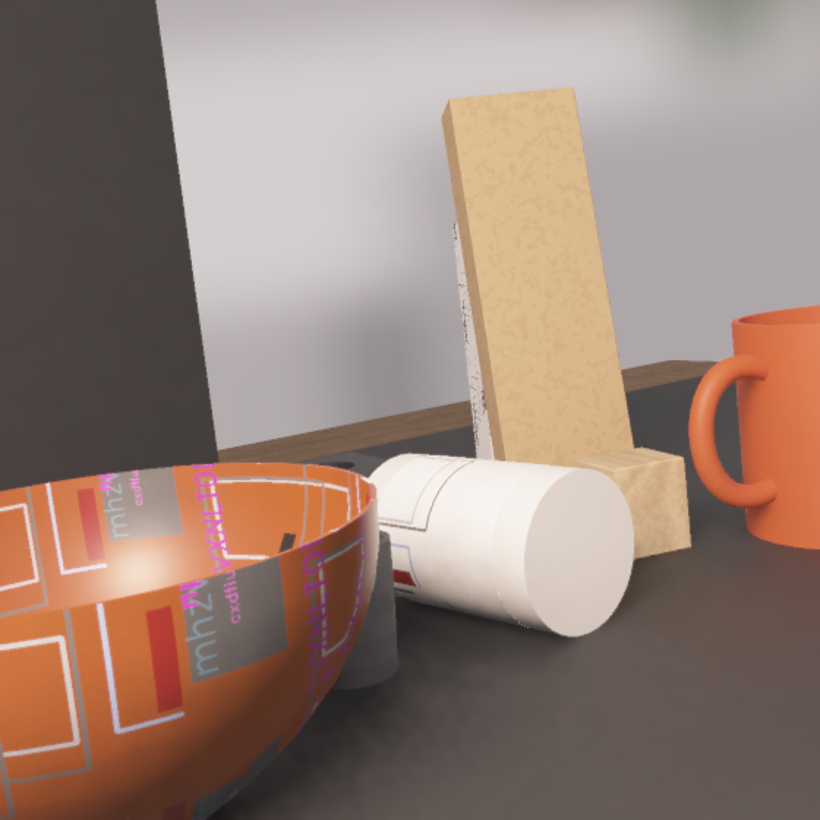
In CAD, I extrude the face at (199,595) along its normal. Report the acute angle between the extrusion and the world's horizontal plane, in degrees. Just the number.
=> 3
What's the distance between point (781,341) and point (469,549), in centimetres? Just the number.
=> 16.3
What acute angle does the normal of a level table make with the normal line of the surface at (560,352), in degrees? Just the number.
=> 76
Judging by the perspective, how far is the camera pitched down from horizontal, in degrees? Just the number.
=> 8
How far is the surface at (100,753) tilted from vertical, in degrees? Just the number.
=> 26
